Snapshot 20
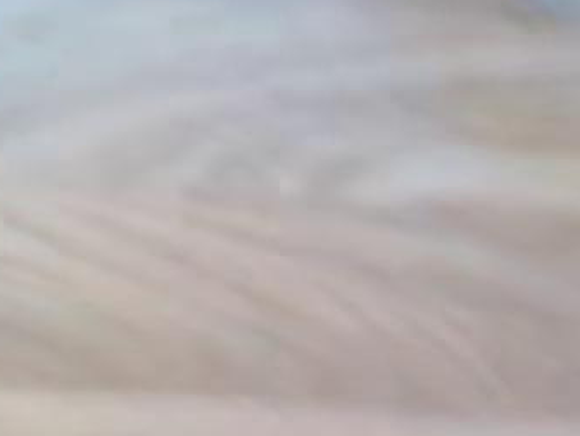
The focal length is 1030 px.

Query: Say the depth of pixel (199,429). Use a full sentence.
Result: Pixel (199,429) sits 28.5 cm from the camera.
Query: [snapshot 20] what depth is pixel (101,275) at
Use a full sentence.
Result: Pixel (101,275) has a depth from the camera of 29.3 cm.
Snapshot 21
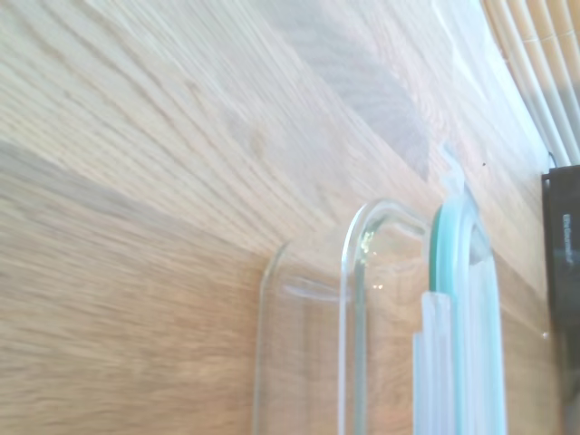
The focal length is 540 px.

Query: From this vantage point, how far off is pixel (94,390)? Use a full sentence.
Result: In this image, the depth of pixel (94,390) is roughly 15.8 cm.
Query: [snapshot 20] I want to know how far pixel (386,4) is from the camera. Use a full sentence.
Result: In camera coordinates, pixel (386,4) has a depth of 28.8 cm.
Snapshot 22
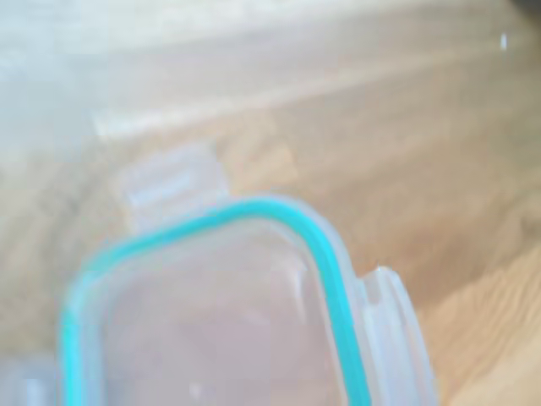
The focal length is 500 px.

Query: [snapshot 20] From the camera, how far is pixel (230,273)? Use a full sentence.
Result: The camera sees pixel (230,273) at a depth of 28.8 cm.
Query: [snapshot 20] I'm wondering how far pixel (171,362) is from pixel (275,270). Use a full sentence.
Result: The segment joining pixel (275,270) and pixel (171,362) has a length of 3.8 cm.
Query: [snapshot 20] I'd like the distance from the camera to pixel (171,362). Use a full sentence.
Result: The camera is separated from pixel (171,362) by 28.8 cm.
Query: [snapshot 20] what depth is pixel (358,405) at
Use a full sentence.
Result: Pixel (358,405) has a depth from the camera of 28.0 cm.
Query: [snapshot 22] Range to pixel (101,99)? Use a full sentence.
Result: The distance between the lens and pixel (101,99) is 27.9 cm.
